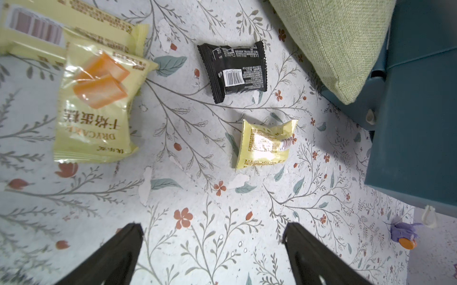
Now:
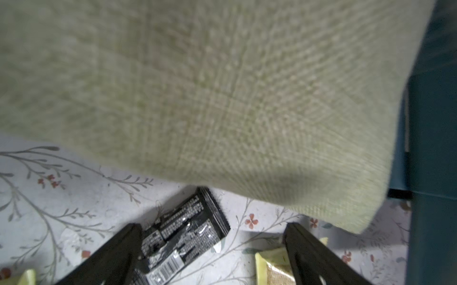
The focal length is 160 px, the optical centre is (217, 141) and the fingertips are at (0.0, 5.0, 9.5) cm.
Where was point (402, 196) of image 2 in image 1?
[380, 75]
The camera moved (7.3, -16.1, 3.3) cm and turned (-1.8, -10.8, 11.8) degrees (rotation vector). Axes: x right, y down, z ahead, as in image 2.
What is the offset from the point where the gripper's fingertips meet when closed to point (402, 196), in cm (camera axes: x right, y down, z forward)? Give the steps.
In image 1: (380, 75)
Lens distortion: small
With the camera's turn undone = (380, 75) rotated by (1.8, 10.8, -11.8) degrees = (437, 7)
Shift in y = 7 - 196 = -189 px
Pixels from centre = 7 - 141 = -134 px
Depth = (focal length · move down - pixels from centre · move ahead) / shift = (160 · (-16.1) - (-134) · 3.3) / (-189) = (-2576 - (-442.2)) / (-189) = -2133.8 / (-189) = 11.3 cm
Right of the camera ≈ 13.1 cm
Down from the camera ≈ 3.6 cm
From the fingertips = (right, down, depth) - fingertips = (13.1, 3.6, 11.3) - (0.0, 5.0, 9.5) = (13.1, -1.4, 1.8) cm
Would the fingertips close on that exact spot? no
